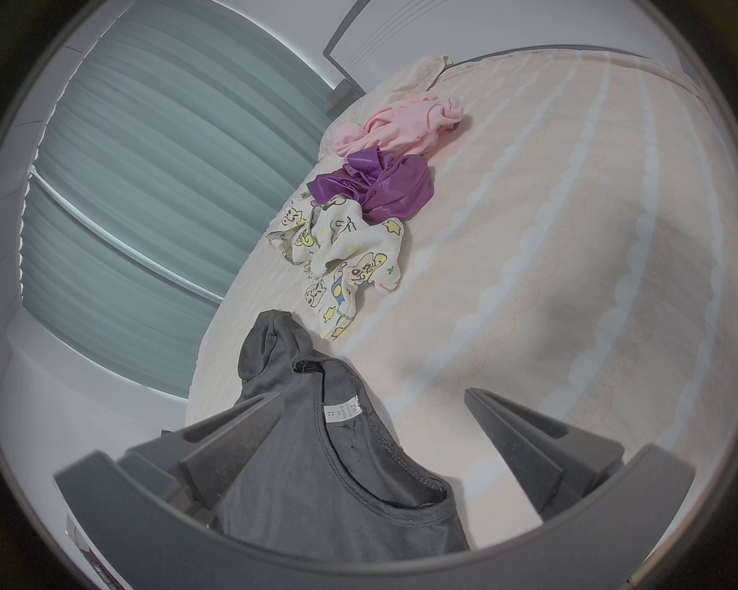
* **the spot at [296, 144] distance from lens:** 45 in
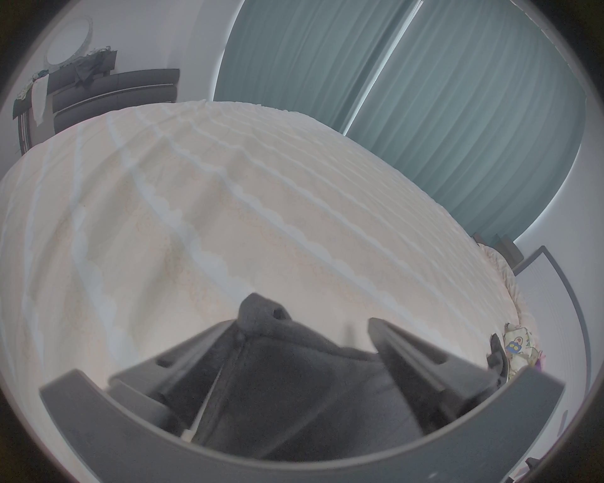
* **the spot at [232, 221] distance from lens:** 5 in
